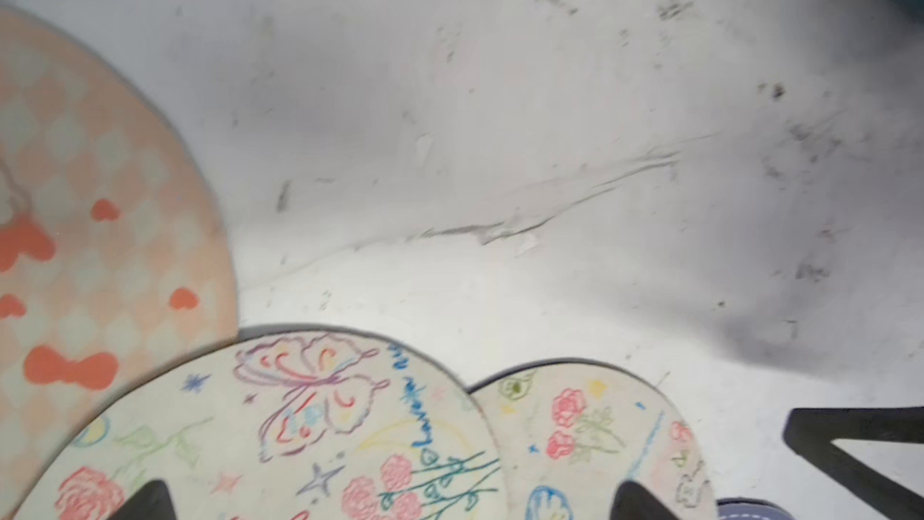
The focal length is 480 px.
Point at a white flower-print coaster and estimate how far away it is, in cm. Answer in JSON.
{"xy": [322, 454], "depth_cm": 17.6}
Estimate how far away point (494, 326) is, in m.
0.19
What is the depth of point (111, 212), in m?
0.15
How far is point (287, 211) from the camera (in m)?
0.16
